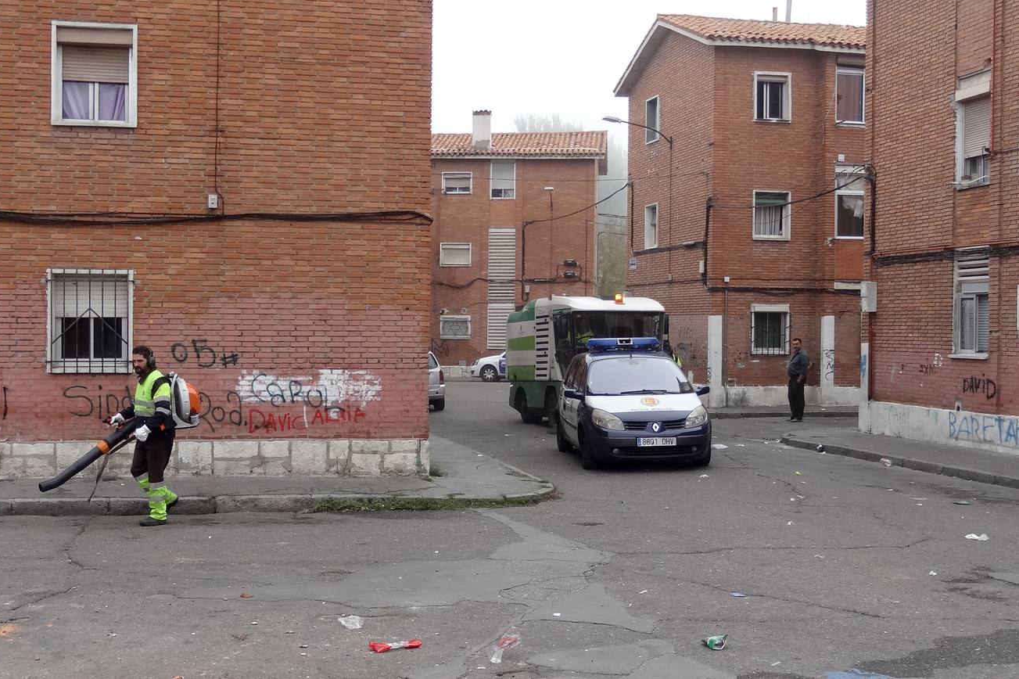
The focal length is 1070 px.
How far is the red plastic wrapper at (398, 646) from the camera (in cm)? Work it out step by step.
Edges: (368, 647), (422, 644)
Real size ≈ 30.4 cm
Apparent size = √((422 - 368)² + (647 - 644)²) = 54 px
Depth = focal length · real size / apparent size = 1070 · 30.4 / 54 = 602.4 cm
